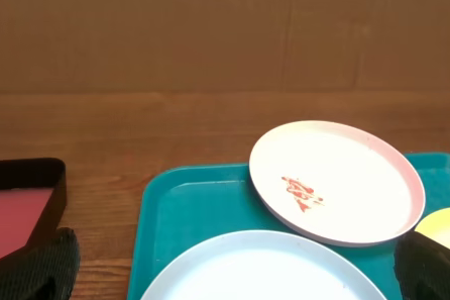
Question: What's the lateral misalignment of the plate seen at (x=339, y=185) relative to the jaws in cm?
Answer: 11.5 to the right

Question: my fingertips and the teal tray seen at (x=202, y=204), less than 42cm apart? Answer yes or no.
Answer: yes

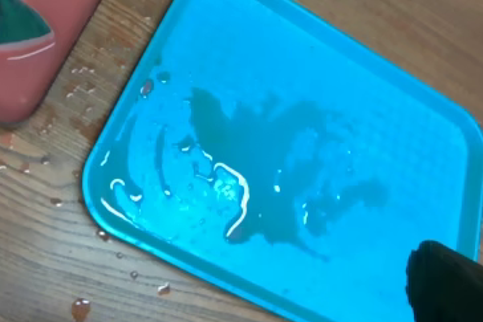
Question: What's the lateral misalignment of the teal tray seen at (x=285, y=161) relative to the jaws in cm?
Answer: 8.5 to the right

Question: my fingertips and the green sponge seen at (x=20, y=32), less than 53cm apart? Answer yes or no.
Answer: yes

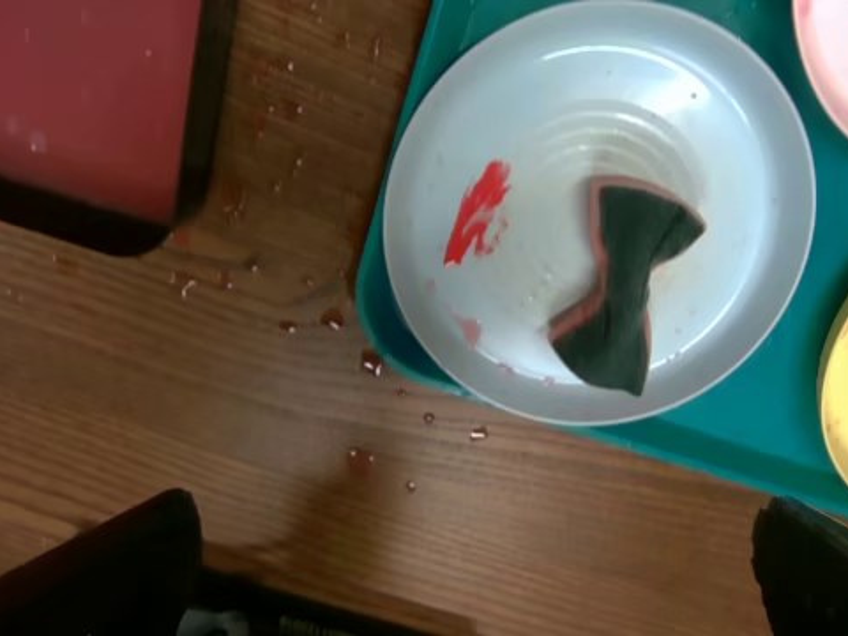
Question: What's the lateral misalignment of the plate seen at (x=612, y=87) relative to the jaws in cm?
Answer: 5.8 to the right

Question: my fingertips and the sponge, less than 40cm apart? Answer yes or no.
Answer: yes

